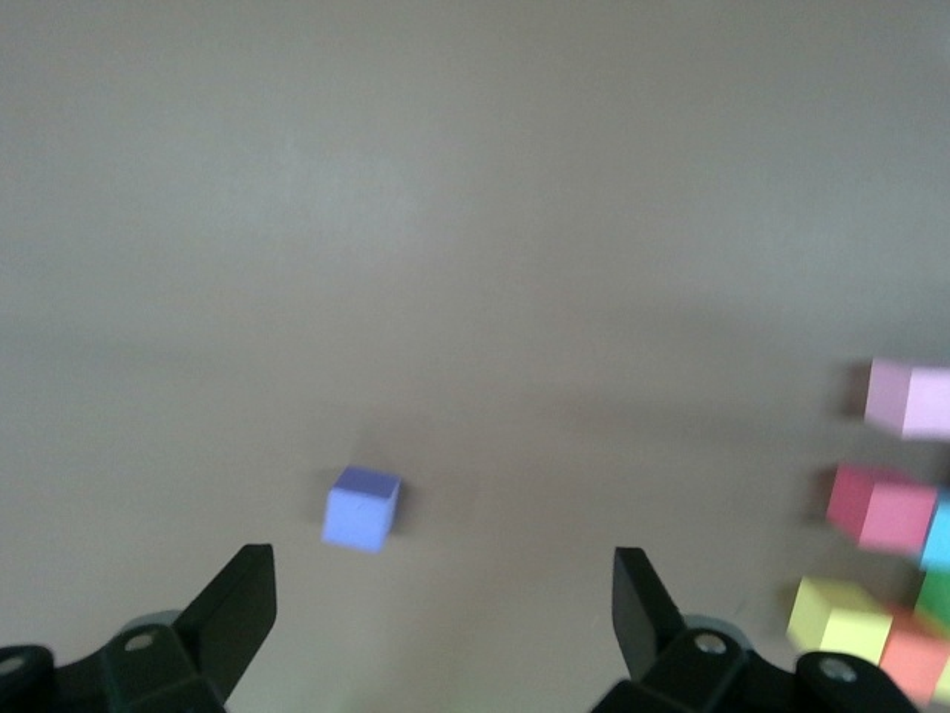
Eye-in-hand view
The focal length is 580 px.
Please say if the light blue block @ (361, 501) is on the left or right of the tool.

left

